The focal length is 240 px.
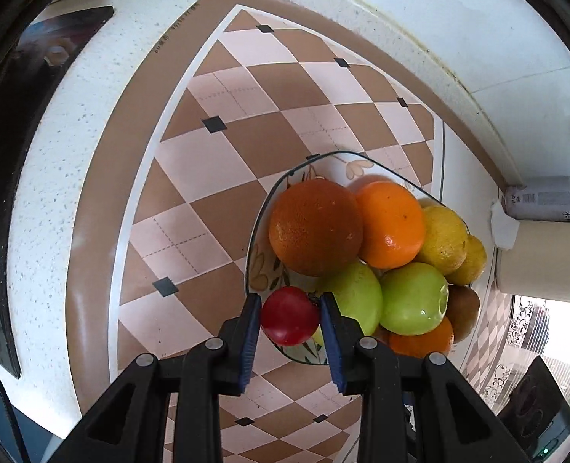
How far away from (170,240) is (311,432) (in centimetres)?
24.3

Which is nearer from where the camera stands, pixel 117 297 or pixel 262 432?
pixel 117 297

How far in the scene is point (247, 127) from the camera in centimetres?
15.9

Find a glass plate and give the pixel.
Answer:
(261,223)

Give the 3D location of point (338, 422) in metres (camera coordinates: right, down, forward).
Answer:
(0.061, 0.219, 0.196)

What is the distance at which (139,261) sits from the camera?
13.7 centimetres

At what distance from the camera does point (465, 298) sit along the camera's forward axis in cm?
17.2

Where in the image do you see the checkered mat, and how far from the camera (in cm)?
[218,192], 15.4 cm

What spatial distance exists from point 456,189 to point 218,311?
0.312 metres

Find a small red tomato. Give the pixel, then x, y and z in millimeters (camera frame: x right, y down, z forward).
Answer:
(289,316), at (2, 41, 108)

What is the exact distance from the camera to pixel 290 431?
6.96 inches

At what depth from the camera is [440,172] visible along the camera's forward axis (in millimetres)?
232

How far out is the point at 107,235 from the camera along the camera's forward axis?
0.128 metres

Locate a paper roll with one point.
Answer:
(538, 261)

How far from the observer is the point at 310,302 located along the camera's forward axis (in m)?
0.116

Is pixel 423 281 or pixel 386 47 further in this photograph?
pixel 386 47

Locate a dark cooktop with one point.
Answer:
(58, 36)

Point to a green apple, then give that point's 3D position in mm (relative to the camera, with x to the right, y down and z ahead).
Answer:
(353, 303), at (39, 41, 125)

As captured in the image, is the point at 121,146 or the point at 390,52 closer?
the point at 121,146

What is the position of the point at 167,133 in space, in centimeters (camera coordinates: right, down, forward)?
(-8.3, -6.9, 14.0)

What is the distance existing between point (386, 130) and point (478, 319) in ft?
1.223

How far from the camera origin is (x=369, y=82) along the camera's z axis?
196 mm

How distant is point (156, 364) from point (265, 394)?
14.7 centimetres
